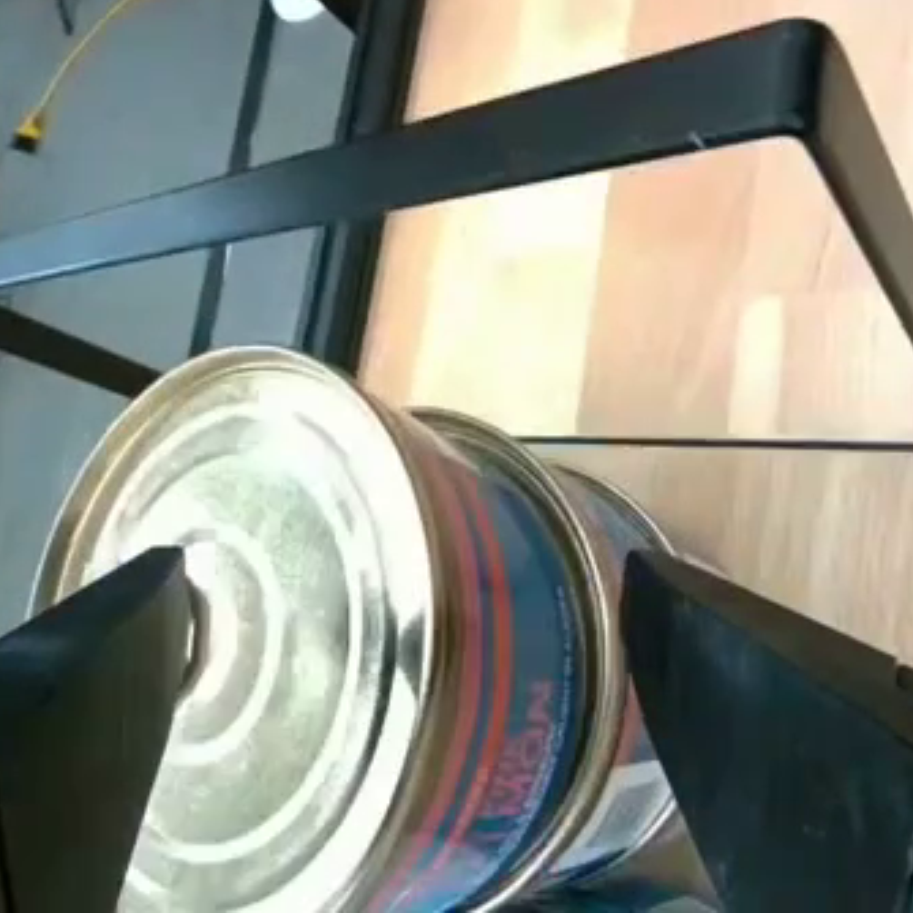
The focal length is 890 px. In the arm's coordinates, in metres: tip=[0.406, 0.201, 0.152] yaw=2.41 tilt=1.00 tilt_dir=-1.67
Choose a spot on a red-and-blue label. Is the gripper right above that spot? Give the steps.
Red-and-blue label: at (524, 666)
Spot straight below the gripper: (414, 584)
Gap right in the picture ≈ 0.008 m
Gap up in the picture ≈ -0.010 m
Picture right, in the arm's axes = (cos(yaw), sin(yaw)) = (cos(2.41), sin(2.41)) = (-0.744, 0.668)
Picture up, in the arm's axes = (-sin(yaw), cos(yaw)) = (-0.668, -0.744)
Move = gap right × picture right + gap up × picture up = 0.008 × (-0.744, 0.668) + (-0.010) × (-0.668, -0.744) = (0.001, 0.013) m
Goal = tip + move = (0.406, 0.201) + (0.001, 0.013) = (0.407, 0.214) m
Distance to move = √(0.001² + 0.013²) = 0.013 m
Lined up (within 0.02 m)? 0.013 < 0.02, so yes
